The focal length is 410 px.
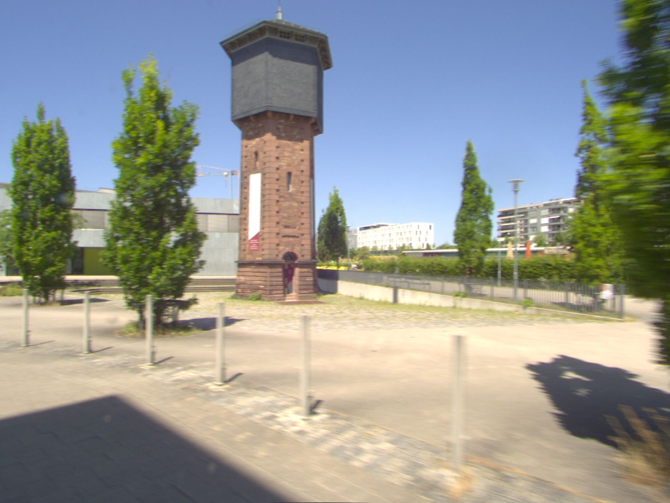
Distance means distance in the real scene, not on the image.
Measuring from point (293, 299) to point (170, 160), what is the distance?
20.5 meters

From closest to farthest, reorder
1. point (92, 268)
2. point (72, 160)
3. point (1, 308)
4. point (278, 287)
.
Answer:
point (1, 308) < point (72, 160) < point (278, 287) < point (92, 268)

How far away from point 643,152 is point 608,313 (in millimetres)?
12548

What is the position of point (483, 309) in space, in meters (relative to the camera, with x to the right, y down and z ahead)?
(5.94, 2.21, 16.68)

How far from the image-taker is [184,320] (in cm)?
1050

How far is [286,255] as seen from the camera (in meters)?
32.0

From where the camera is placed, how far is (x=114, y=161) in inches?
328

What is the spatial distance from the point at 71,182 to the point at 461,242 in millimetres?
16652

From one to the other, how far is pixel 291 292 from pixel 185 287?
20.0 metres

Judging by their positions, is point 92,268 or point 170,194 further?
point 92,268

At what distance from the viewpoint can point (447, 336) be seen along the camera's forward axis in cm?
888

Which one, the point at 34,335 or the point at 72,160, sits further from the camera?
the point at 72,160

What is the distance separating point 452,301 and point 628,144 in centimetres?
1646

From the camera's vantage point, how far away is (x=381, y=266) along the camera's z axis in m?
64.4

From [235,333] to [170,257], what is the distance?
203 centimetres

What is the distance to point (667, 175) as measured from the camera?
3.23 metres

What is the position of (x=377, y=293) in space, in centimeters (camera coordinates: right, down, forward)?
(272, 261, 2690)

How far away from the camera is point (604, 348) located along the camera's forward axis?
8.09m

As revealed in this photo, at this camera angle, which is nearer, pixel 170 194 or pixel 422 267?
pixel 170 194

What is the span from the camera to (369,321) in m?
11.1

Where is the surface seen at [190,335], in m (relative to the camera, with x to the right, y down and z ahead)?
(-2.94, 1.64, 8.21)

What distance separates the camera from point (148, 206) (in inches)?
323

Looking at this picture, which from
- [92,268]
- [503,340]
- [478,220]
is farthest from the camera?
[92,268]
